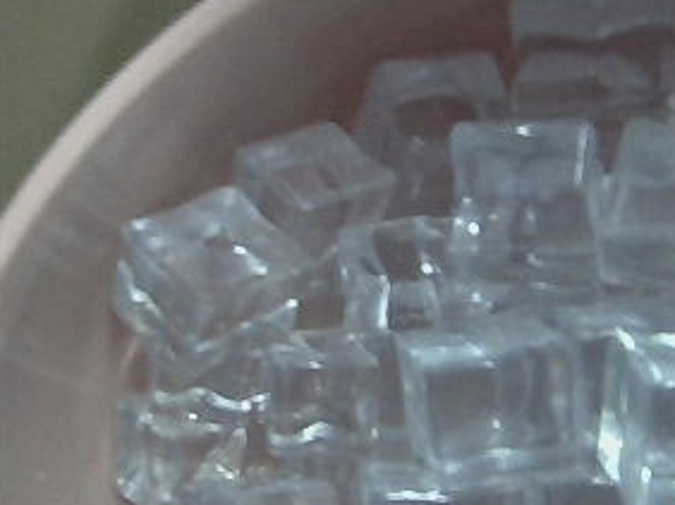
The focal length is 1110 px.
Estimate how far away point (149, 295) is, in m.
0.182
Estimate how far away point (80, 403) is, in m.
0.191
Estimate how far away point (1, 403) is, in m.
0.157
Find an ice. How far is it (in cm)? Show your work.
Position in the image: (314, 183)
Opposite edges: (266, 140), (360, 221)
Apparent span = √((360 − 266)² + (221 − 140)²) = 124 px
True span ≈ 2.1 cm
Depth = focal length × true span ÷ apparent span = 1110 × 2.1 ÷ 124 = 18.8 cm
